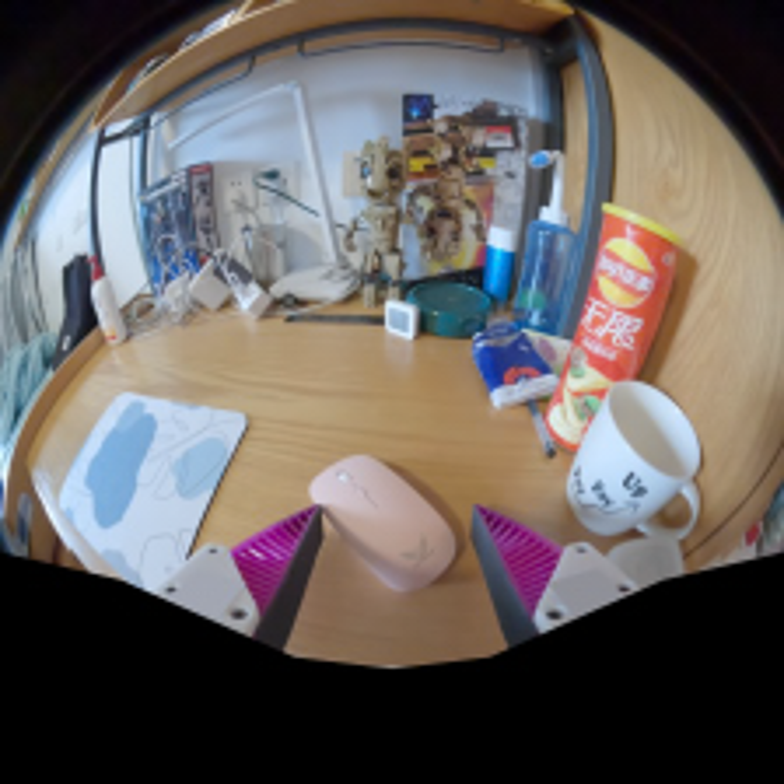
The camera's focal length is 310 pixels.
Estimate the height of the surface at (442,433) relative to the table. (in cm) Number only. 0
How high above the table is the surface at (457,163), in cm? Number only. 23
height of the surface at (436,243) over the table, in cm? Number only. 9
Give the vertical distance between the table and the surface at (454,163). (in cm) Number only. 23
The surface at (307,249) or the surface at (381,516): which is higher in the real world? surface at (307,249)
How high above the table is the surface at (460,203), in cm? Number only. 16
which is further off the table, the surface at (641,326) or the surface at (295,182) surface at (295,182)
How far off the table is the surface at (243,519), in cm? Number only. 0
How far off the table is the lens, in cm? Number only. 21
